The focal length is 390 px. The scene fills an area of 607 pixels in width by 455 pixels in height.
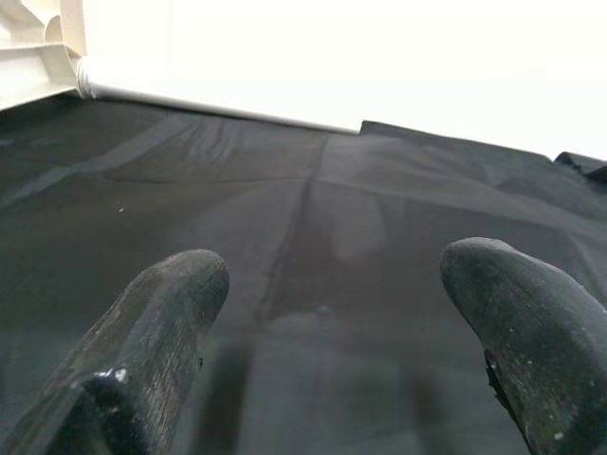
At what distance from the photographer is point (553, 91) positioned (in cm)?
54.0

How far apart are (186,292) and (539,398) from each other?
0.222ft

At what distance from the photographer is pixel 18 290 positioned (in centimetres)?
17.2

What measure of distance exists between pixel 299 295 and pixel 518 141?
518mm

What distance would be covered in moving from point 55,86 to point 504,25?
579 millimetres

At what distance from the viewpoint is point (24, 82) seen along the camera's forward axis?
1.347 ft

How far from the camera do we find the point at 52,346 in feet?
0.487

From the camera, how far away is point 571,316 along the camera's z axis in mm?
62

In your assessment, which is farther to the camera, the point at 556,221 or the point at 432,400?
the point at 556,221

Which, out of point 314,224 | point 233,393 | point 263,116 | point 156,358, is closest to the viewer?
point 156,358

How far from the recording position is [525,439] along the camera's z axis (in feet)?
0.226

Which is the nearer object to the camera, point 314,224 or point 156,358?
point 156,358

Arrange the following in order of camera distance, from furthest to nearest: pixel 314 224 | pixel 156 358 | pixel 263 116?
pixel 263 116 → pixel 314 224 → pixel 156 358

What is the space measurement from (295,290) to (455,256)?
11.6 centimetres

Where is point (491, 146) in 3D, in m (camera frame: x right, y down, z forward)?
(0.259, -0.103, 0.526)

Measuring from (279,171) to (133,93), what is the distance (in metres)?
0.277

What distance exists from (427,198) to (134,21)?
0.491m

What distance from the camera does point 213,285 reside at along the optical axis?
0.297 ft

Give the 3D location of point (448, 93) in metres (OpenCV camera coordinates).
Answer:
(0.210, -0.186, 0.556)

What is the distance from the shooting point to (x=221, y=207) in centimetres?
27.4

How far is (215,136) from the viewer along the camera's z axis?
17.04 inches

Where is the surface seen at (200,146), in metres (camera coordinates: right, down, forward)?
(-0.107, -0.078, 0.398)

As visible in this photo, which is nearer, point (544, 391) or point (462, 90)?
point (544, 391)
